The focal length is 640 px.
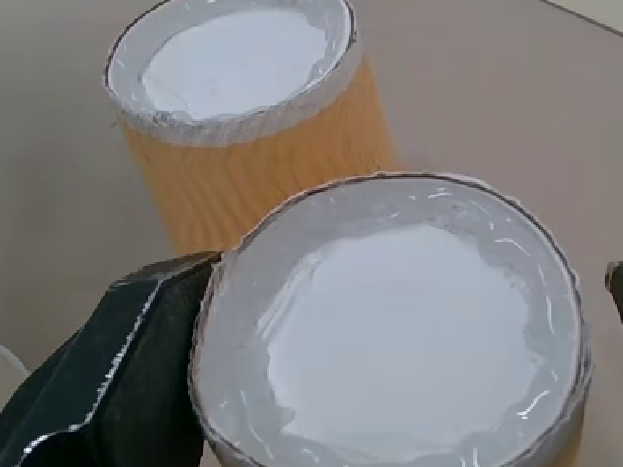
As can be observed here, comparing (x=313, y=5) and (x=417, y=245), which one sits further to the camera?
(x=313, y=5)

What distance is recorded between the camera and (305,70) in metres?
0.135

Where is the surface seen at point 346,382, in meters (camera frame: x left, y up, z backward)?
(-0.004, -0.018, -0.075)

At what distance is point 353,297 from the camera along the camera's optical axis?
84mm

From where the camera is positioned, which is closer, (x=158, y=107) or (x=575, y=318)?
(x=575, y=318)

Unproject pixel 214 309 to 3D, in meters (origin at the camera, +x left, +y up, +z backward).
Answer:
(0.012, -0.010, -0.083)

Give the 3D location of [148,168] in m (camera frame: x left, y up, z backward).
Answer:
(0.036, 0.015, -0.147)

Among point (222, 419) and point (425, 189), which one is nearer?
point (222, 419)

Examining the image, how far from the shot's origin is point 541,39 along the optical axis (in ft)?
0.861

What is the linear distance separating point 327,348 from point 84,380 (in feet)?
0.094

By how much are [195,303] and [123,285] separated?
0.012 meters

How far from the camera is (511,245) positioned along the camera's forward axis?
84 millimetres

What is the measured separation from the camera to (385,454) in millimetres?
69

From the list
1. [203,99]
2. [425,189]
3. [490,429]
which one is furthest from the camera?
[203,99]

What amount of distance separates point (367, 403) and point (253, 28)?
10.2 centimetres

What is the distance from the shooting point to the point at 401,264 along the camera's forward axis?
0.086 m

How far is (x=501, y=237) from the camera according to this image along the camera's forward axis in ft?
0.281

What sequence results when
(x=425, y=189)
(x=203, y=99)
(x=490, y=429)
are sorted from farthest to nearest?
1. (x=203, y=99)
2. (x=425, y=189)
3. (x=490, y=429)

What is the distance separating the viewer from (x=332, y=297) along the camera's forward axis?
0.276 feet

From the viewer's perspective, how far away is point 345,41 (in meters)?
0.139

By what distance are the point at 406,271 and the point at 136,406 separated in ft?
0.126

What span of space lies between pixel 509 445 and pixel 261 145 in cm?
8.2
